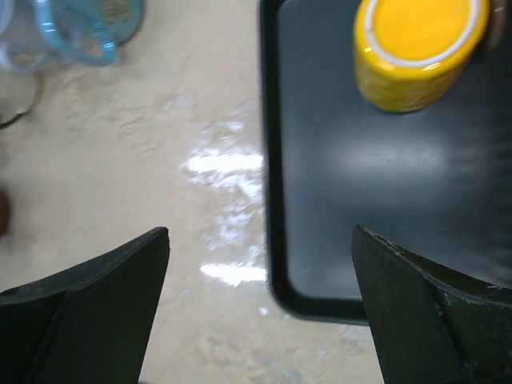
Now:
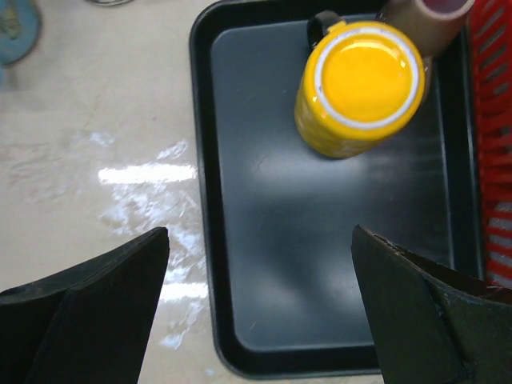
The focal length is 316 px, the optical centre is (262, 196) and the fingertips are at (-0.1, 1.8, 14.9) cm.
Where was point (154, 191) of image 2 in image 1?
[225, 145]
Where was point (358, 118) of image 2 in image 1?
[411, 56]
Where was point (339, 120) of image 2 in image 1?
[390, 61]
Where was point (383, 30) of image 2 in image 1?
out of view
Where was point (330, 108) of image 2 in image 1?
[379, 49]
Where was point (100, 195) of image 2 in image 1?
[181, 149]
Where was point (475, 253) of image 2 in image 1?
out of view
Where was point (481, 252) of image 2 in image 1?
out of view
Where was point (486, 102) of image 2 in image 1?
out of view
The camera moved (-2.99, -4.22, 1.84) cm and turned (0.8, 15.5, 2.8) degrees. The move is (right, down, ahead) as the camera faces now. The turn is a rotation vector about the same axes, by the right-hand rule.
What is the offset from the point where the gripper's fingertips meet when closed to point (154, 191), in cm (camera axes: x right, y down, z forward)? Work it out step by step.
In image 1: (225, 145)
Lens distortion: small
Without the rotation = (225, 145) rotated by (-0.8, -15.5, -2.8) degrees = (131, 150)
Disparity in y = 150 - 191 = -41 px
Pixels from centre = 150 - 196 = -46 px
Depth = (focal length * move down - pixels from centre * move ahead) / disparity = (316 * (-4.22) - (-46) * 1.84) / (-41) = (-1333.52 - (-84.64)) / (-41) = -1248.88 / (-41) = 30.5 cm
Right of the camera = (x - centre x) * depth / focal length = (154 - 262) * 30.5 / 316 = -10.4 cm
Down from the camera = (y - centre y) * depth / focal length = (191 - 196) * 30.5 / 316 = -0.5 cm
Offset = (right, down, depth) - fingertips = (-10.4, -0.5, 30.5) - (-0.1, 1.8, 14.9) = (-10.3, -2.3, 15.6) cm
Between the fingers? no
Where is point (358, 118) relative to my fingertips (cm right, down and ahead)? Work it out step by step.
In image 1: (411, 56)
Lens distortion: small
Without the rotation = (411, 56) rotated by (-0.8, -15.5, -2.8) degrees = (310, 68)
Disparity in y = 68 - 118 = -50 px
Pixels from centre = 68 - 196 = -128 px
Depth = (focal length * move down - pixels from centre * move ahead) / disparity = (316 * (-4.22) - (-128) * 1.84) / (-50) = (-1333.52 - (-235.52)) / (-50) = -1098 / (-50) = 22.0 cm
Right of the camera = (x - centre x) * depth / focal length = (358 - 262) * 22.0 / 316 = 6.7 cm
Down from the camera = (y - centre y) * depth / focal length = (118 - 196) * 22.0 / 316 = -5.4 cm
Offset = (right, down, depth) - fingertips = (6.7, -5.4, 22.0) - (-0.1, 1.8, 14.9) = (6.8, -7.2, 7.1) cm
Between the fingers? no
